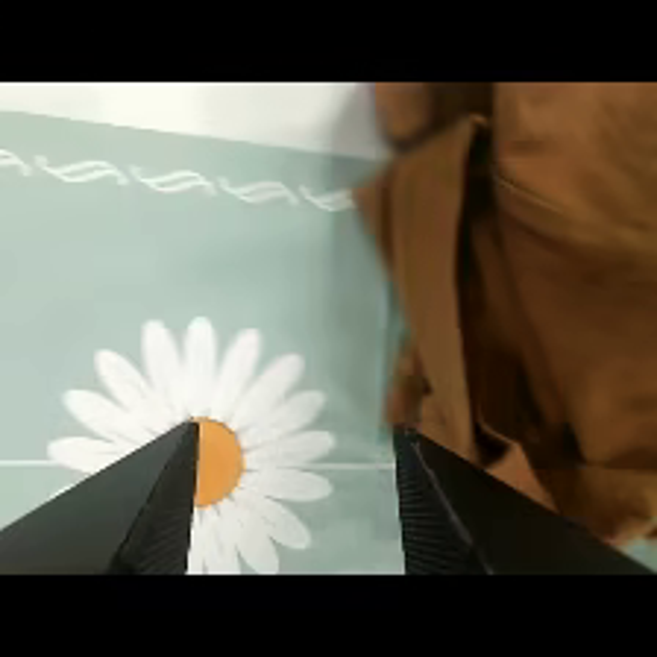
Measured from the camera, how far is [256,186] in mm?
288

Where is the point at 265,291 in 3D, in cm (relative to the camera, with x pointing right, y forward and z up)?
(-1.7, 29.3, 2.0)

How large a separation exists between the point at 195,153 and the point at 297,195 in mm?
45

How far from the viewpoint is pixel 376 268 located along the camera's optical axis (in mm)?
308

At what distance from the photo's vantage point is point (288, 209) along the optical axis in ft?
0.961

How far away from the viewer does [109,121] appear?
0.268m

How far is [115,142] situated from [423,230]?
0.122 meters

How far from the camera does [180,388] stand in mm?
285

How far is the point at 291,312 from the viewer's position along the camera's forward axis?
297mm

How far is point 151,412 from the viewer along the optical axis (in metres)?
0.282

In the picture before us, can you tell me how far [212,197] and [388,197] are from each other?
0.235 ft

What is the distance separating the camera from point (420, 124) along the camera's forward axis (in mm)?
306

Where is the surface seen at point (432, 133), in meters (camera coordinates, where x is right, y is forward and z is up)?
(0.055, 0.308, 0.090)

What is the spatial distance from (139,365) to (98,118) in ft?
0.313

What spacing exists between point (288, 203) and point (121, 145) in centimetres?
7.0

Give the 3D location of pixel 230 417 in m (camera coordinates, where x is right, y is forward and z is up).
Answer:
(-0.031, 0.292, -0.032)

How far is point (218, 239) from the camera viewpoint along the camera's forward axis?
0.285 metres

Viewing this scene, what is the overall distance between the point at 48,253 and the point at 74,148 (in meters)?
0.041
